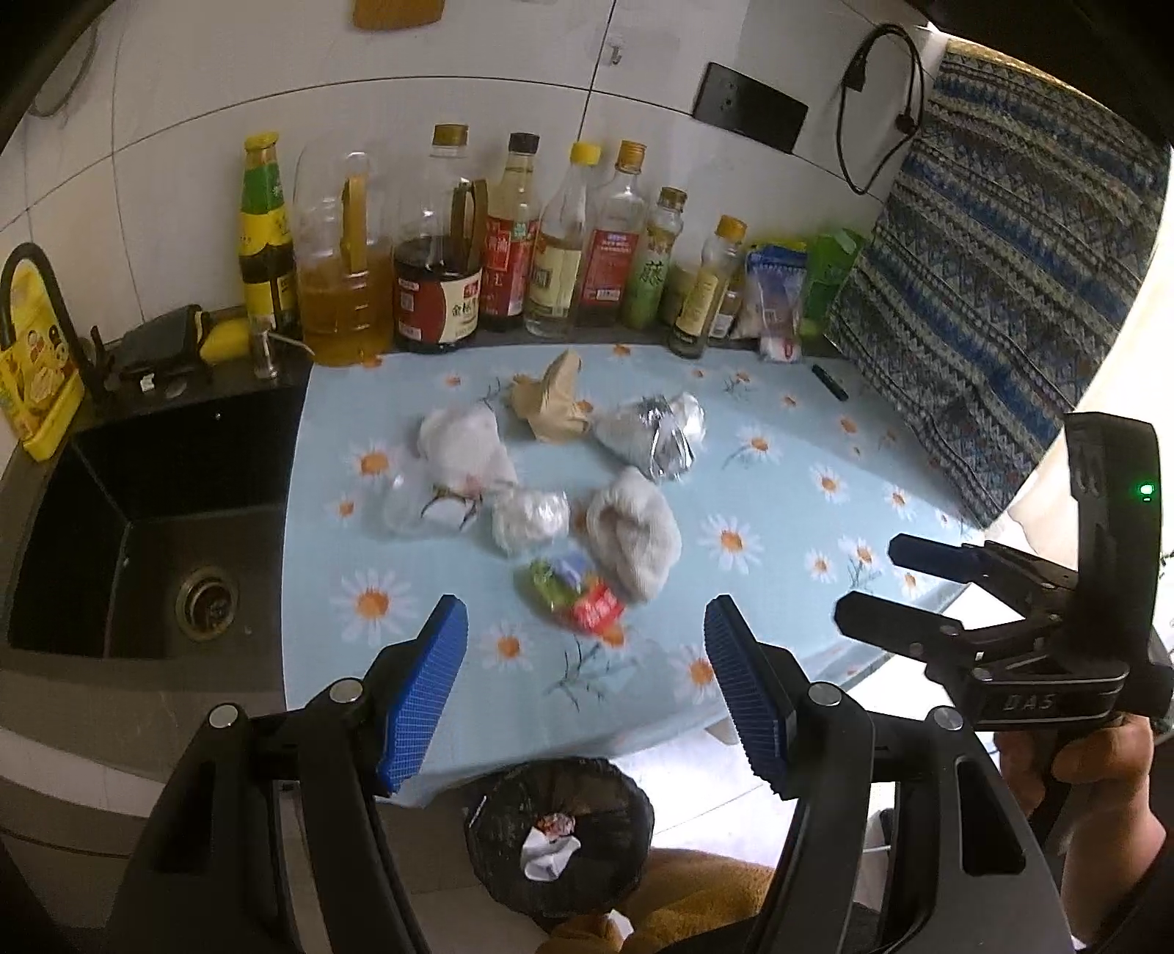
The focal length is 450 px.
Operator: how wide the white cloth at 633,534 is? Tell me briefly.
Robot: Somewhere near 3.1 in.
Operator: What is the direct line distance between the white cloth at 633,534 and the black trash bin at 609,809? Answer in a sentence.
Robot: It comes to 19.1 in.
Operator: If you measured straight from the white tissue wad at 544,859 to the foil at 658,432 with a ruler, what would you get? Tell me briefly.
Robot: Straight line: 23.1 in.
Operator: What's the camera's distance to the white cloth at 633,534? Tell me briefly.
Robot: 13.1 in or so.
Operator: Tell me: the foil at 658,432 or the white tissue wad at 544,859, which is nearer the camera? Answer in a sentence.
Robot: That's the foil.
